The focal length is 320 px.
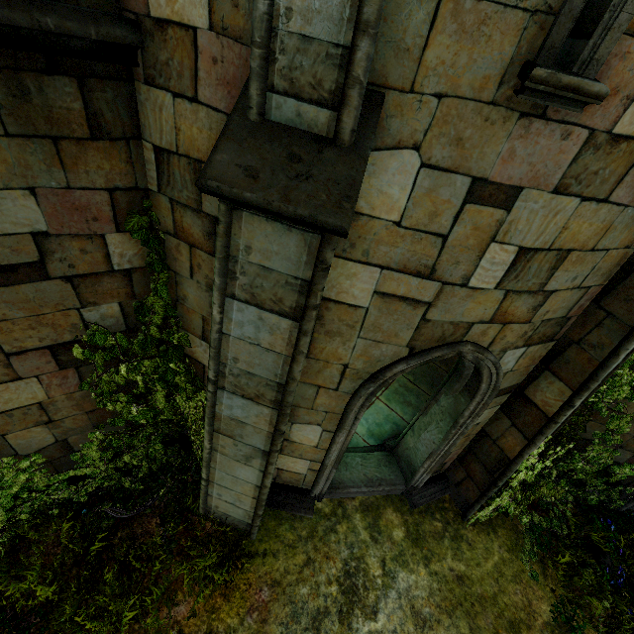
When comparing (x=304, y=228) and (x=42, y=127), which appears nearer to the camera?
(x=304, y=228)

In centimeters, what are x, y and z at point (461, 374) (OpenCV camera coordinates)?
(196, 79, 430)

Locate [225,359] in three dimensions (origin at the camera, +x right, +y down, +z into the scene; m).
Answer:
(-0.90, 0.41, 3.11)

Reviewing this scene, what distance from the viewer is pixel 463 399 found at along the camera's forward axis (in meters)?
4.53

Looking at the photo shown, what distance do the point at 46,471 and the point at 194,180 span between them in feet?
14.6

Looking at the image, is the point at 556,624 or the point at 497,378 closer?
the point at 497,378

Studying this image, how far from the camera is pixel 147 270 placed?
12.3 ft

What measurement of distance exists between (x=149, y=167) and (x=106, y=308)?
174cm

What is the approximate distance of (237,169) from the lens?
2041 millimetres

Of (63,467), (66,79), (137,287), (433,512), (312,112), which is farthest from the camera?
(433,512)

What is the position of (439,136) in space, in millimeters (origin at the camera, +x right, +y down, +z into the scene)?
(851, -1258, 2205)

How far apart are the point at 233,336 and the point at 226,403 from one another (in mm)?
974

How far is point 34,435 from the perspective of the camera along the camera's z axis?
4.30 meters

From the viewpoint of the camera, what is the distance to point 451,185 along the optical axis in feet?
7.83

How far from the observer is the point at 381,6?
161 cm

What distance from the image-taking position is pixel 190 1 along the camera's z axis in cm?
216

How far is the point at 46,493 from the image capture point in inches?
187

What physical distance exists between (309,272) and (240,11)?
1732 millimetres

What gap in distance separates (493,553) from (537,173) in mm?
6369

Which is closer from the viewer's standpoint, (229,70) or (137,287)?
(229,70)

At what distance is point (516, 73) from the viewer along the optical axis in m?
1.94

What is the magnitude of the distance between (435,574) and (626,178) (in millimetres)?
6086

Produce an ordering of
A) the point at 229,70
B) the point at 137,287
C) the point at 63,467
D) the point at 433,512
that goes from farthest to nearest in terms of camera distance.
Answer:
the point at 433,512 > the point at 63,467 > the point at 137,287 > the point at 229,70
